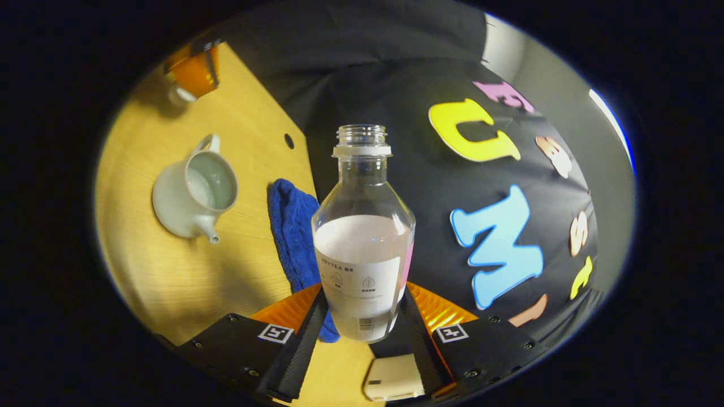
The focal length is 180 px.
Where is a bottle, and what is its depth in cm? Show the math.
Pixel: (363, 219)
Edge pixels: (311, 227), (413, 238)
Span in pixels = sqrt((413 - 311)**2 + (238 - 227)**2) = 103 px
Real span ~ 5.2 cm
Depth = focal length * real span / span in pixels = 180 * 5.2 / 103 = 9.1 cm
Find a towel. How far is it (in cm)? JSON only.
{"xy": [292, 204], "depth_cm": 34.3}
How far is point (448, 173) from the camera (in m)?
0.510
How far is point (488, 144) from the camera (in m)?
0.501
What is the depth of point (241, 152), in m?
0.301
